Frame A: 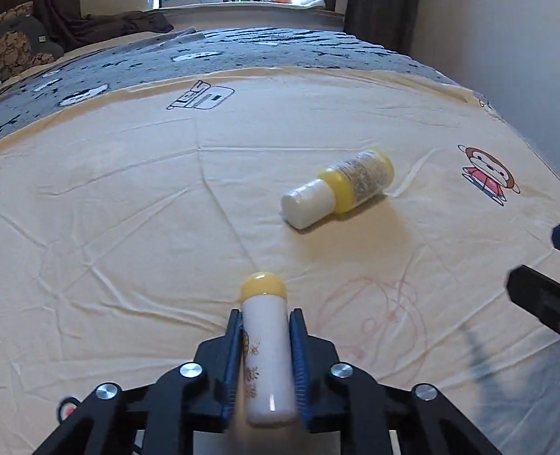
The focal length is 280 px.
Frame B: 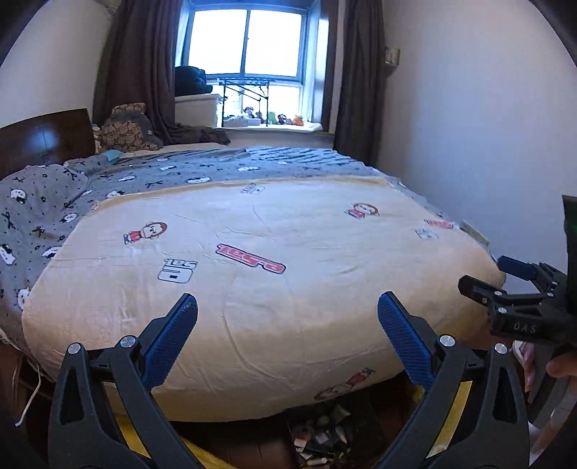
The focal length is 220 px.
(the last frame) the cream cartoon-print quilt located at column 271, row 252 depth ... 425 mm
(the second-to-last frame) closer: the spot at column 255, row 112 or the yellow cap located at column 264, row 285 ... the yellow cap located at column 264, row 285
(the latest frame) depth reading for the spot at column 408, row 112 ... 1488 mm
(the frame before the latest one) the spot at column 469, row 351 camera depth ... 115 mm
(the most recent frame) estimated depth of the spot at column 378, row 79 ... 1555 mm
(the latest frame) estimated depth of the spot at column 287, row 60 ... 2051 mm
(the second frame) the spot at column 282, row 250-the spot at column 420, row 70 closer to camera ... the spot at column 282, row 250
